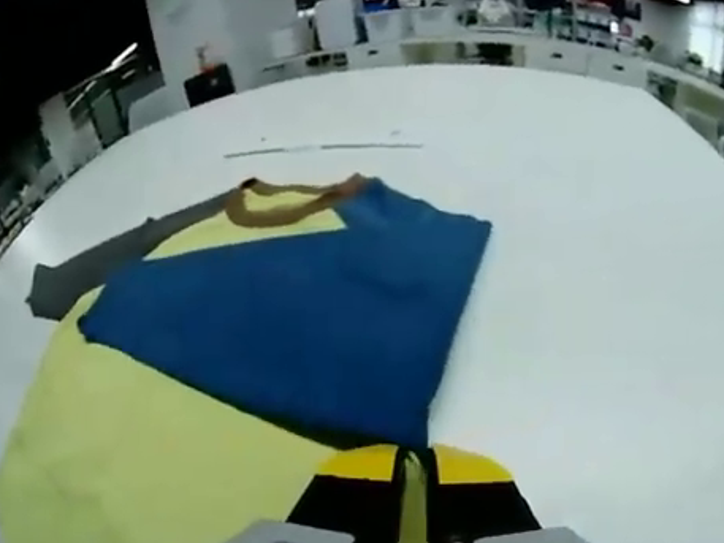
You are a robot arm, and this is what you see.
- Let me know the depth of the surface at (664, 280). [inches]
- 5.6 in
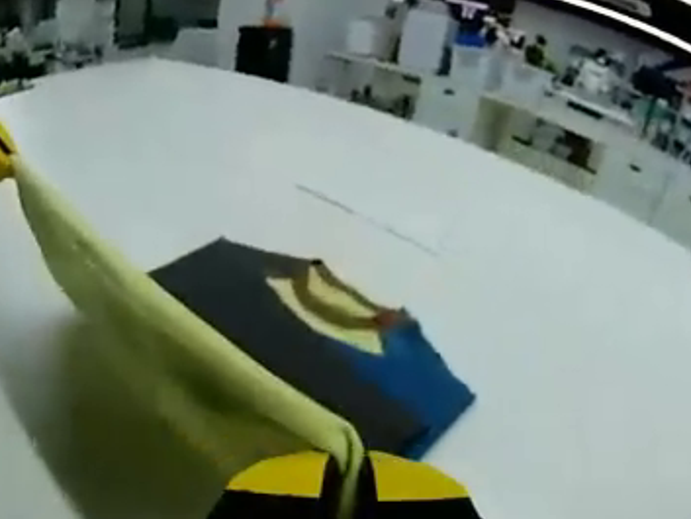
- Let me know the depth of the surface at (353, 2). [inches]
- 114.2 in
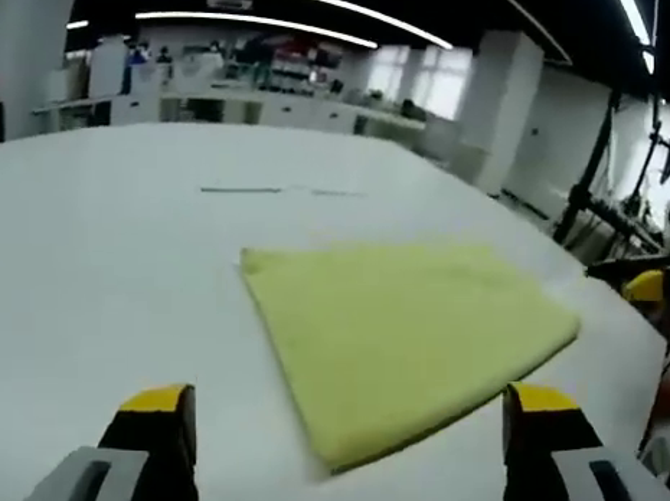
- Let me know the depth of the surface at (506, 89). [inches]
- 132.9 in
